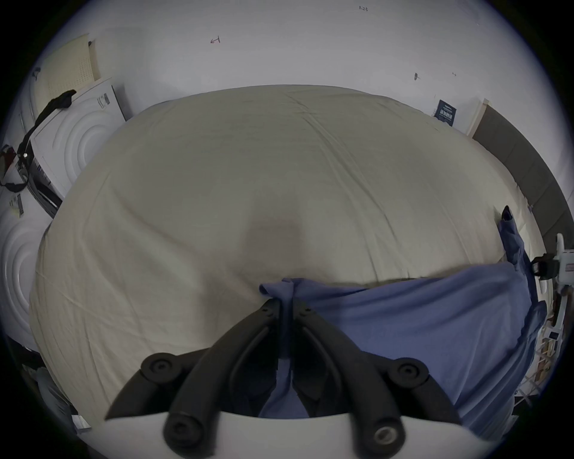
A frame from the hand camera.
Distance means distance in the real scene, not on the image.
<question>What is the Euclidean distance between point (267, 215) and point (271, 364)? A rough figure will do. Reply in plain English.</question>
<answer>The direct distance between point (267, 215) and point (271, 364) works out to 120 millimetres.</answer>
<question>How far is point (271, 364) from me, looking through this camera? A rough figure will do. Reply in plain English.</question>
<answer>The camera's distance to point (271, 364) comes out to 73 millimetres.</answer>
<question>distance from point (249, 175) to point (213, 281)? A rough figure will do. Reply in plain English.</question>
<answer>distance from point (249, 175) to point (213, 281) is roughly 121 millimetres</answer>
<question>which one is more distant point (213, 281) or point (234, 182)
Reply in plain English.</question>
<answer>Seen from the camera, of point (213, 281) and point (234, 182) the further one is point (234, 182).</answer>
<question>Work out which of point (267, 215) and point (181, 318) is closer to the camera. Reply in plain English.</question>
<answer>Measured from the camera, the closer of point (267, 215) and point (181, 318) is point (181, 318).</answer>
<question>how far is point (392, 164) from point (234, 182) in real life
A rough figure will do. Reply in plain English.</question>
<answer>The segment joining point (234, 182) and point (392, 164) has a length of 222 millimetres.</answer>
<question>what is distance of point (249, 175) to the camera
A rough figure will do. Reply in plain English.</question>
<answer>Point (249, 175) is at a depth of 184 millimetres.</answer>
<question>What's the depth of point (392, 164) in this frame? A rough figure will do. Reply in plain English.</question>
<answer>Looking through the camera, point (392, 164) is about 209 millimetres away.</answer>
